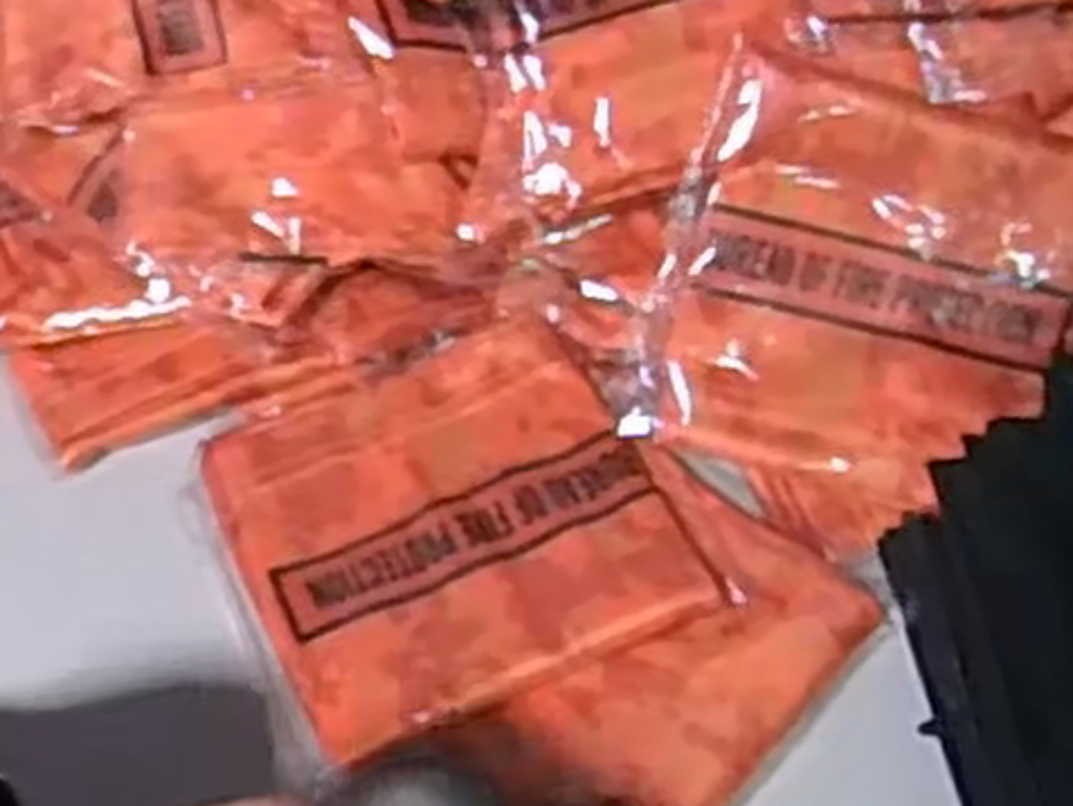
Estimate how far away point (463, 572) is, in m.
0.505
